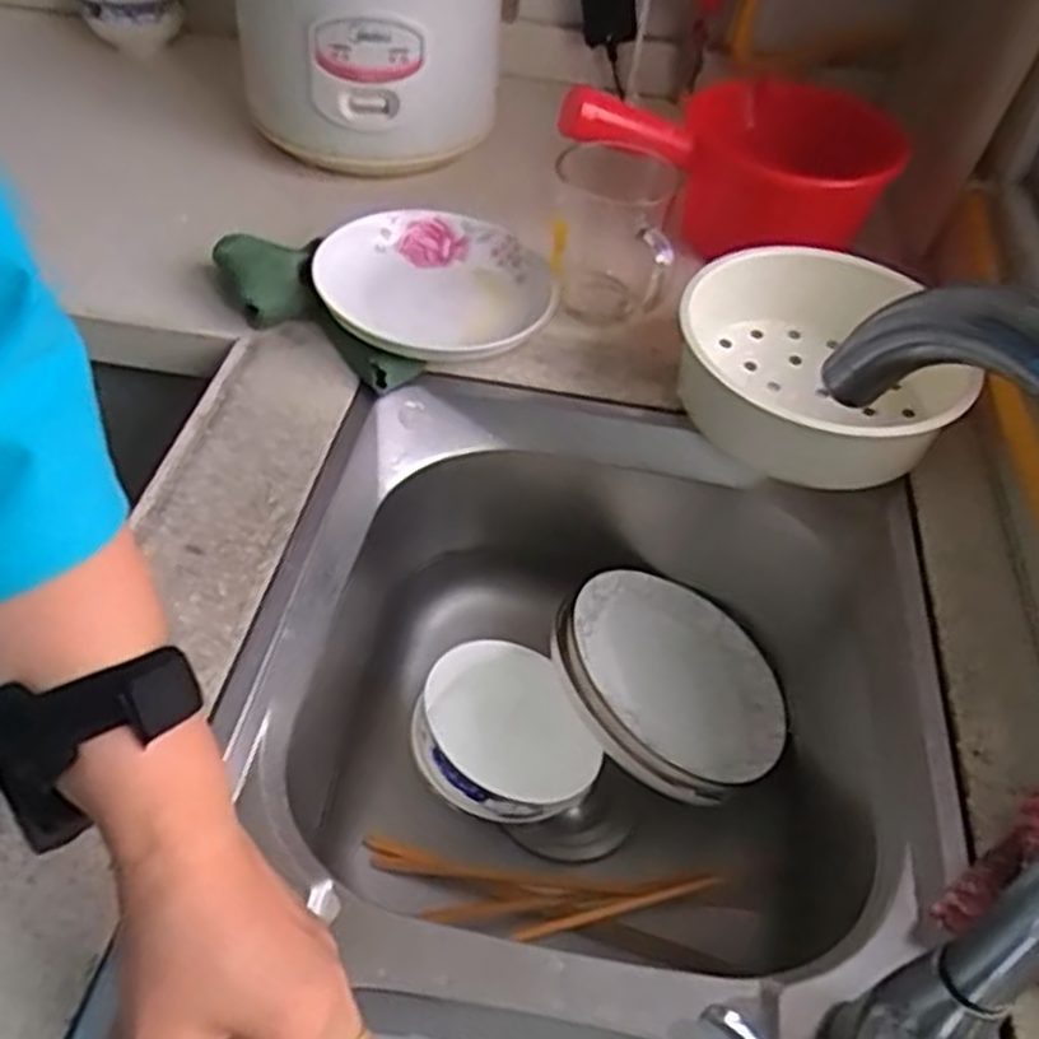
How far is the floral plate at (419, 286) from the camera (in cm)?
69.4
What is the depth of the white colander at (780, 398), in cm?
63.9
